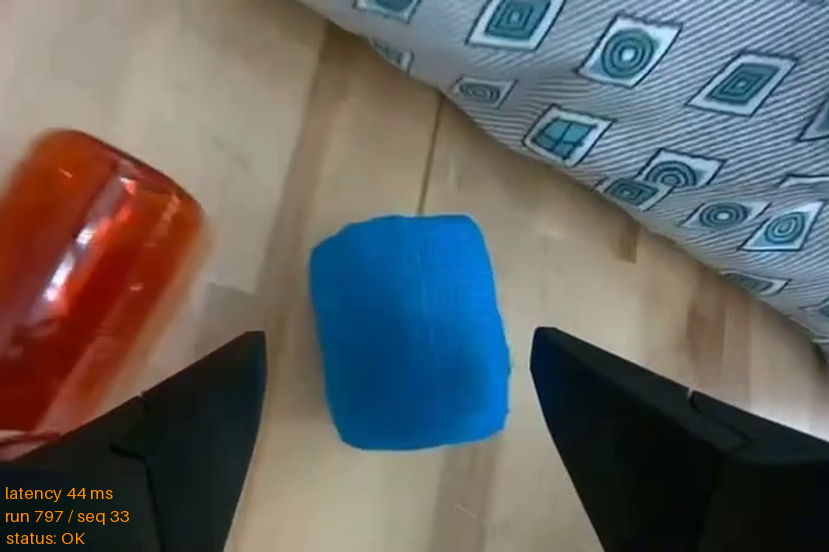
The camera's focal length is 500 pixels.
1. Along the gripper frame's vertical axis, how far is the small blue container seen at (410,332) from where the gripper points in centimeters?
0.3 cm up
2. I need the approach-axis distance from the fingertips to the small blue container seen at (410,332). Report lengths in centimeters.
about 0.7 cm
